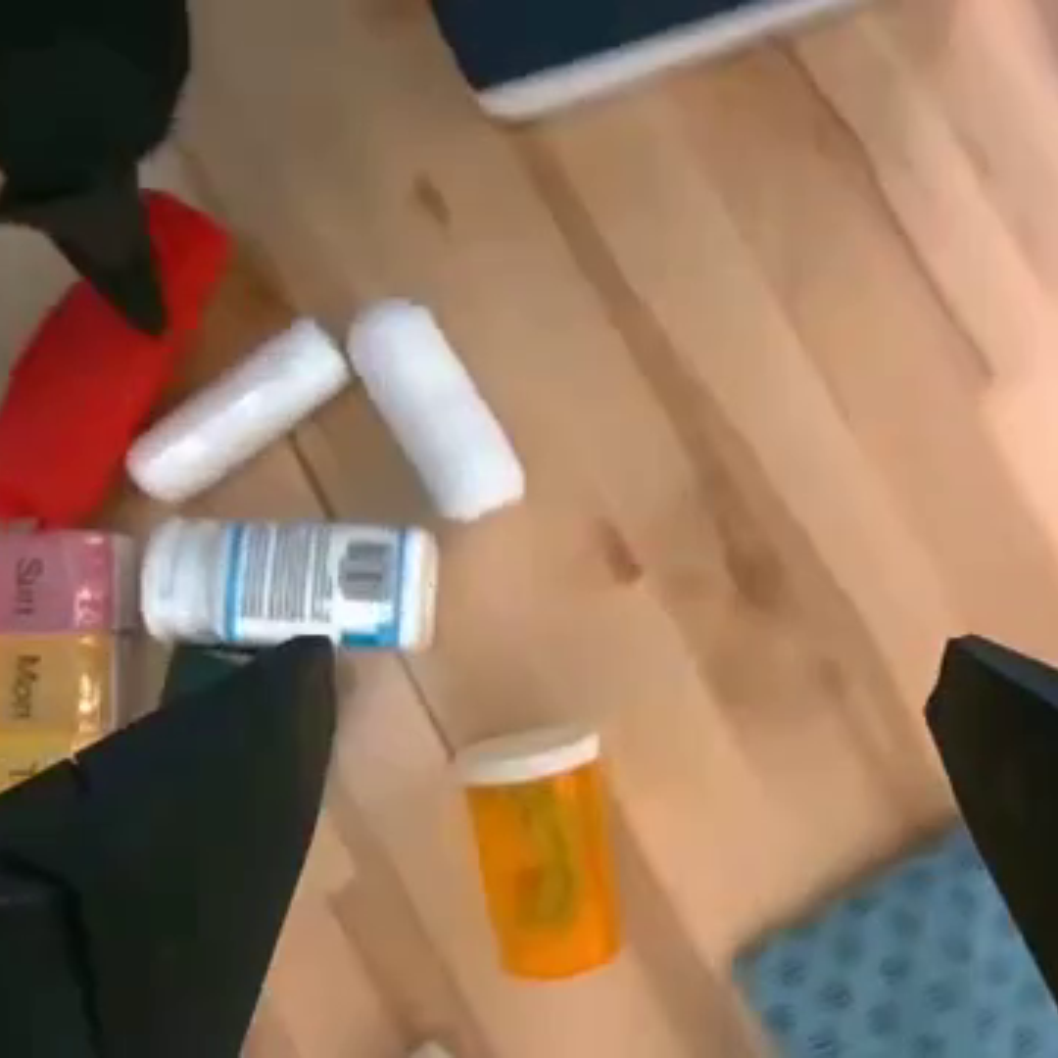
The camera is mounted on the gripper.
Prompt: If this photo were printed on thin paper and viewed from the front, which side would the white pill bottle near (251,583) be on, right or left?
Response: left

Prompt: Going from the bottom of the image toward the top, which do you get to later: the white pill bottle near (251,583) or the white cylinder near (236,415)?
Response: the white cylinder

